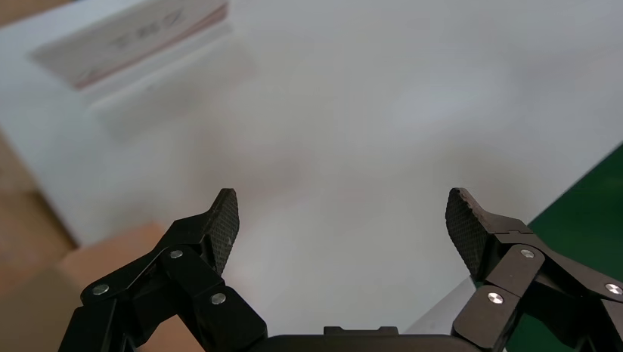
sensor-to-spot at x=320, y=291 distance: 43.1 cm
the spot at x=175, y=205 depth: 41.6 cm
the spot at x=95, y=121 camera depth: 39.3 cm
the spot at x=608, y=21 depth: 59.9 cm
